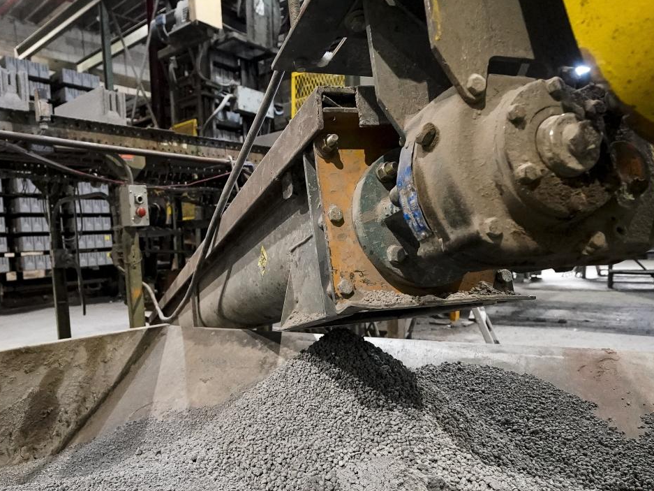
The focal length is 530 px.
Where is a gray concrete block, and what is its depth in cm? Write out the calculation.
Location: (97, 107)
Edge pixels: (55, 107), (126, 106)
Span in pixels = √((126 - 55)² + (107 - 106)²) = 71 px
True span ≈ 45.0 cm
Distance = focal length × true span / span in pixels = 530 × 45.0 / 71 = 335.9 cm
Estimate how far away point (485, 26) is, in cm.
99.3
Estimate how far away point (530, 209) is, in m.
0.922
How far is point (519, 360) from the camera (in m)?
1.685
